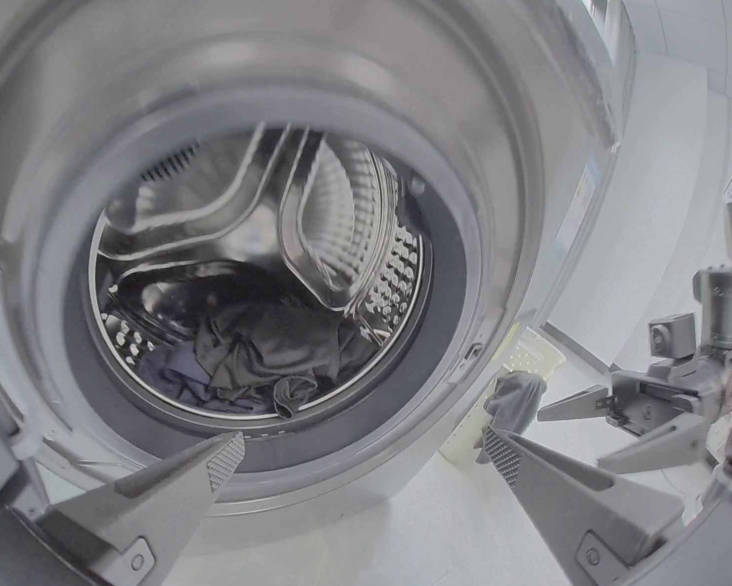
Could you tell me how far apart point <228, 105> and point <567, 371> really are? -> Straight line: 2064 millimetres.
For this image, determine the depth of point <247, 224>. -> Roughly 349 millimetres from the viewpoint.
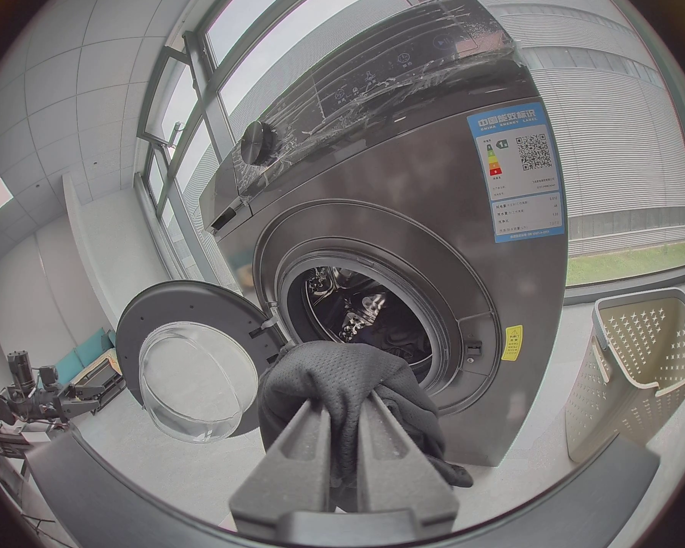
Could you tell me how far apart the cloth seen at <338, 380> and point <261, 130> really are? -> Straight line: 272 millimetres.
For this image, determine the depth of point <261, 130>. -> Roughly 201 millimetres from the viewpoint.
